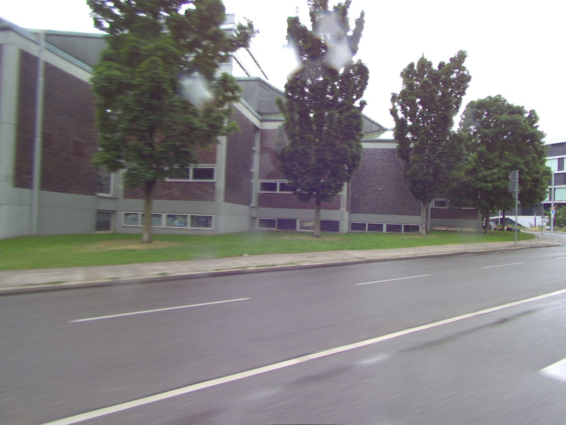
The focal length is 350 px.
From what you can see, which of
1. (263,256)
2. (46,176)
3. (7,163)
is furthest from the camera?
(46,176)

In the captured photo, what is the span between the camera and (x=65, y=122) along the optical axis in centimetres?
1934

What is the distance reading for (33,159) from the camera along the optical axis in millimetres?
17326

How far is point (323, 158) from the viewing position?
19.7 metres

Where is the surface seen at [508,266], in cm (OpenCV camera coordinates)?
(743, 172, 1096)

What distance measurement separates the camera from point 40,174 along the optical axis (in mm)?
18059

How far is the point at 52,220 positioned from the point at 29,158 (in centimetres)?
313

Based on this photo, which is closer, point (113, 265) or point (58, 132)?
point (113, 265)

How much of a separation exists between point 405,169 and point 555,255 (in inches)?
549

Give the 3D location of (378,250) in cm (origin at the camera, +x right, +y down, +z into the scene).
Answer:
(427, 162, 1527)

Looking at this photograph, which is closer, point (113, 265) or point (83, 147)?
point (113, 265)

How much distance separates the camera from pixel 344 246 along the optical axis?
52.5 feet

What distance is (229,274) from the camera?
33.5 ft

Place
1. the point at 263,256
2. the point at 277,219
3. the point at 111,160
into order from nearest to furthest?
the point at 263,256 < the point at 111,160 < the point at 277,219

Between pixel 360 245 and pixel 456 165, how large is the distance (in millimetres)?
13459

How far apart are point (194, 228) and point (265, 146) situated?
9828 millimetres

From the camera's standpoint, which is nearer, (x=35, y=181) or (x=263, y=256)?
(x=263, y=256)

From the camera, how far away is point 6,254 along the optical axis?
11.7m

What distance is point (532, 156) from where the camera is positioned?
28.1 meters

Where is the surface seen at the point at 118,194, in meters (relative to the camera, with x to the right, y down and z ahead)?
(-10.52, -1.08, 23.20)

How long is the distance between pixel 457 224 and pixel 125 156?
35063mm

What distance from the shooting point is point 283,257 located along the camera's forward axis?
12823 millimetres

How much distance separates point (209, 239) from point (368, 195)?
1979 centimetres
